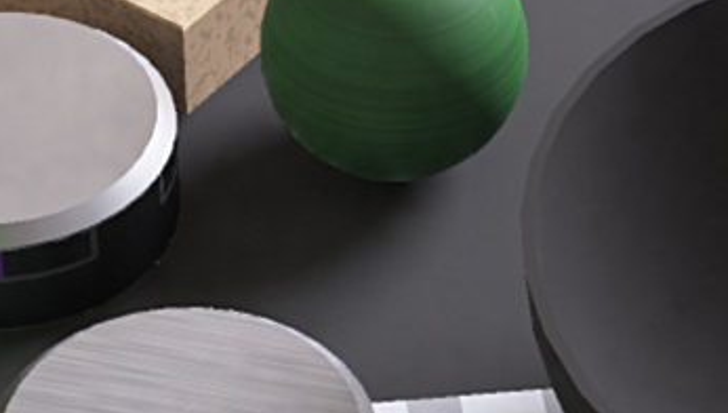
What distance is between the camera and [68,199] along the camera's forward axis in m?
0.673

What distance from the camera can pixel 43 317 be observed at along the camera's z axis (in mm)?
684

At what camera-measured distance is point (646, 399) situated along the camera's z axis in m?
0.646

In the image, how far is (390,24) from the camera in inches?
26.93

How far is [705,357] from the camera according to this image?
66.5 centimetres

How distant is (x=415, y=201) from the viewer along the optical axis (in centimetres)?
72.5
